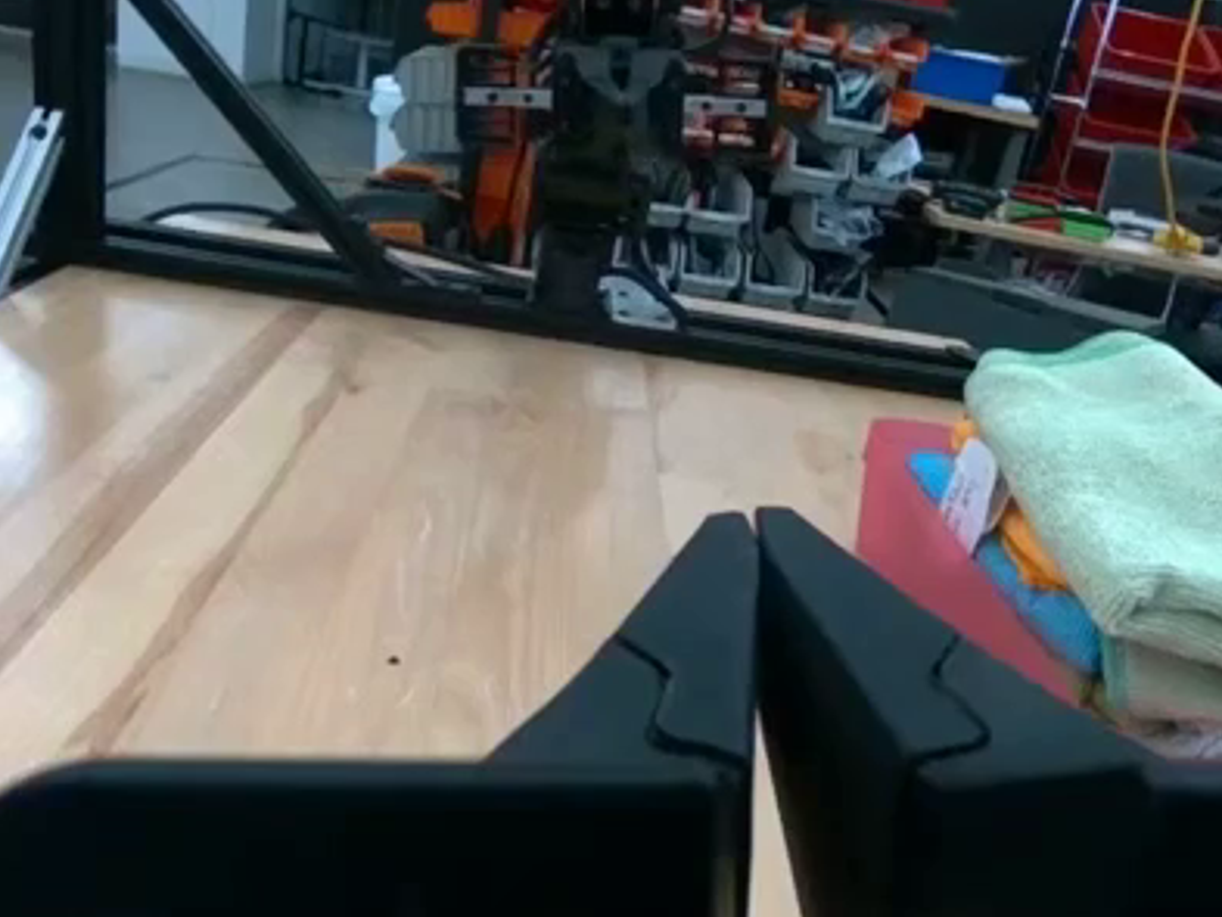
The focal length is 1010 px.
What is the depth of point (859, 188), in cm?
239.3
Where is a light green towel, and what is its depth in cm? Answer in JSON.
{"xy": [1186, 514], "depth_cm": 32.8}
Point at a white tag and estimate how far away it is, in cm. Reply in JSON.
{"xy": [971, 502], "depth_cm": 40.8}
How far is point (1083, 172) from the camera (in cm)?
452.0
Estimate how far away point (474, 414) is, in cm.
59.9
